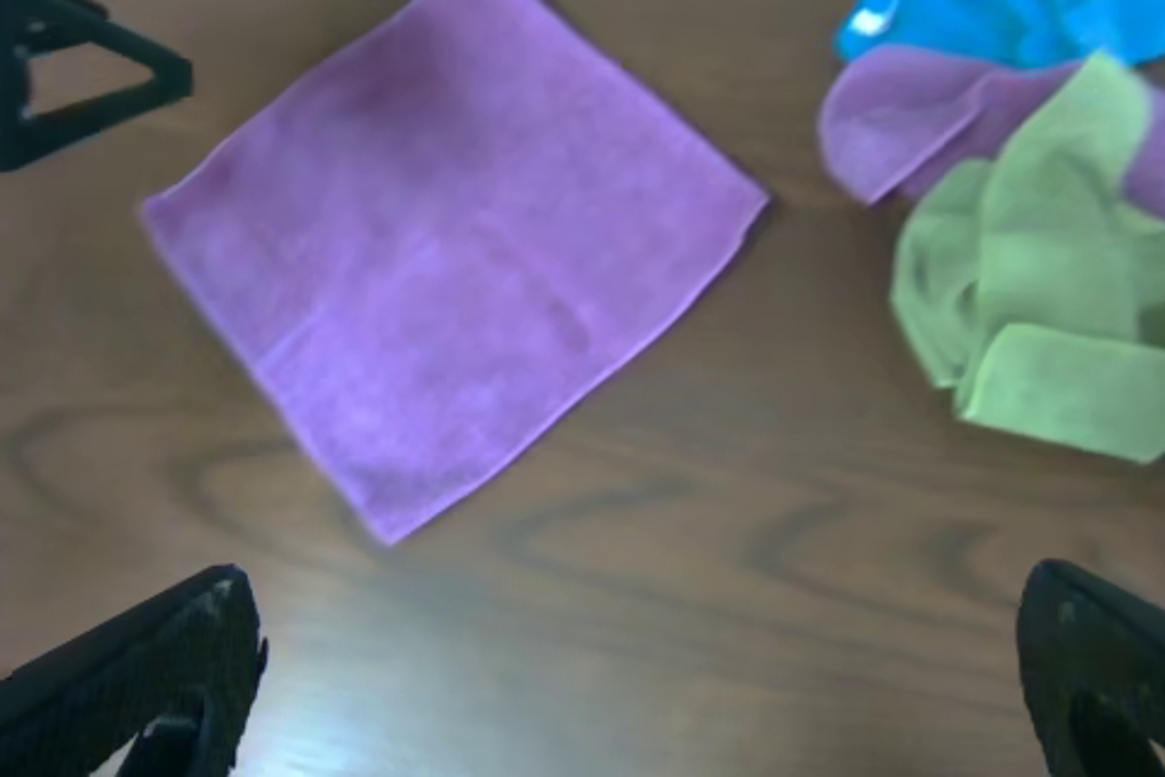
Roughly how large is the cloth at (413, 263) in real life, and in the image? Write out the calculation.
True span: about 30.2 cm
Edge pixels: (263, 386), (634, 83)
Span in the image = sqrt((634 - 263)^2 + (386 - 83)^2) = 479 px
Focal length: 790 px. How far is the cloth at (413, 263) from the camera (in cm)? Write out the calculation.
Distance = focal length * true span / span in the image = 790 * 30.2 / 479 = 49.8 cm
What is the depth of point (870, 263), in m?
0.475
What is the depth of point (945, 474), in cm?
43.0
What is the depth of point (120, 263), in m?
0.502
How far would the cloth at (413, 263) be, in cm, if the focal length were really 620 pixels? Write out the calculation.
Distance = focal length * true span / span in the image = 620 * 30.2 / 479 = 39.1 cm
